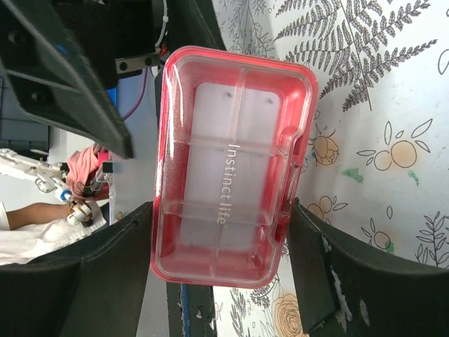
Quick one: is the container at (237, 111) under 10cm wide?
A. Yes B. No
A. Yes

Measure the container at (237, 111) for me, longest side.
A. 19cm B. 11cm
B. 11cm

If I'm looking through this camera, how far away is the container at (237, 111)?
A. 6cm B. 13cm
B. 13cm

